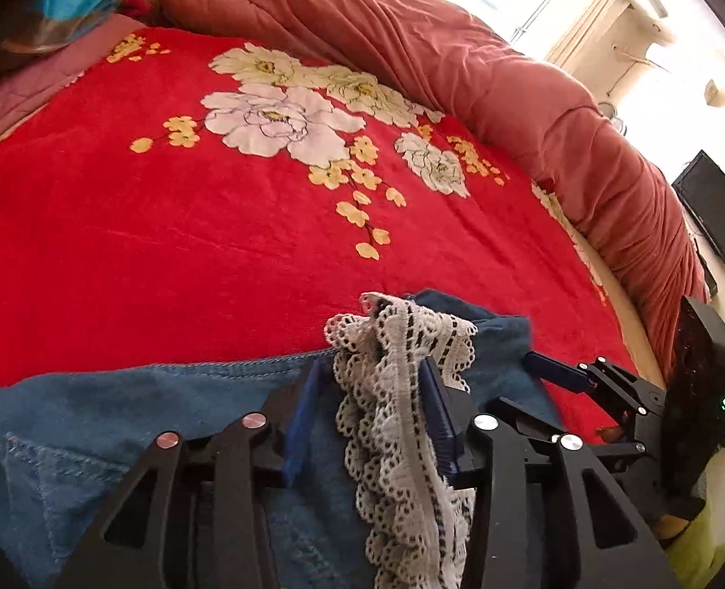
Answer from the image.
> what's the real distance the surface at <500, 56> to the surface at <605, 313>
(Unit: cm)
52.5cm.
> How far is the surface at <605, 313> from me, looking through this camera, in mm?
337mm.
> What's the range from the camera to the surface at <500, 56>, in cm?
40.7cm.
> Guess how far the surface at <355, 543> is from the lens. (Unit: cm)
8.0cm.
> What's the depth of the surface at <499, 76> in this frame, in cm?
39.3cm.
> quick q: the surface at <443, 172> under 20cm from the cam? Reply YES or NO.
NO.
